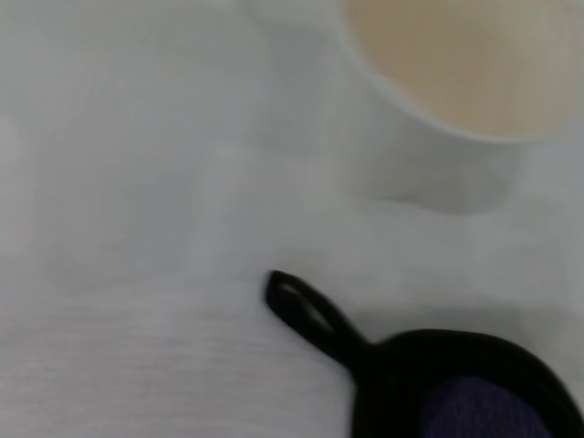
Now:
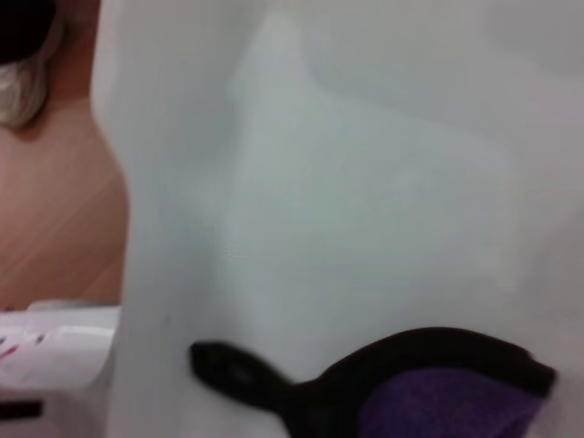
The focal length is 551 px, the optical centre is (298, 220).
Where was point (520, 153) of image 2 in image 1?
[37, 132]
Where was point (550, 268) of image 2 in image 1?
[76, 252]
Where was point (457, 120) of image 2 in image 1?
out of view
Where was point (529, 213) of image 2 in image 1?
[50, 197]
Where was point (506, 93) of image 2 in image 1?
[18, 66]
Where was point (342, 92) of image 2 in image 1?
out of view
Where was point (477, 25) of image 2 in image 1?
out of view
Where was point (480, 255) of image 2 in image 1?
out of view
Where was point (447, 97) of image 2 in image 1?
out of view
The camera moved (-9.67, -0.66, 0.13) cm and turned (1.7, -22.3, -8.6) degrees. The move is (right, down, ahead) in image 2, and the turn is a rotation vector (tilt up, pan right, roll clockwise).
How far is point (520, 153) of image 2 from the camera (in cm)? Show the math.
Match in image 1: (37, 132)
Lens distortion: small
Without the rotation = (37, 132) rotated by (-1.7, 22.3, 8.6) degrees = (281, 137)
Parallax in x = 281 − 520 = -239 px
Pixels from centre = 281 − 298 = -17 px
Depth = (focal length × move right − pixels from centre × move ahead) / parallax = (551 × (-9.67) − (-17) × 0.13) / (-239) = (-5328.17 − (-2.21)) / (-239) = -5325.96 / (-239) = 22.3 cm
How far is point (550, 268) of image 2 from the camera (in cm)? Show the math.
Match in image 1: (76, 252)
Lens distortion: small
Without the rotation = (76, 252) rotated by (-1.7, 22.3, 8.6) degrees = (297, 250)
Parallax in x = 297 − 550 = -253 px
Pixels from centre = 297 − 298 = -1 px
Depth = (focal length × move right − pixels from centre × move ahead) / parallax = (551 × (-9.67) − (-1) × 0.13) / (-253) = (-5328.17 − (-0.13)) / (-253) = -5328.04 / (-253) = 21.1 cm
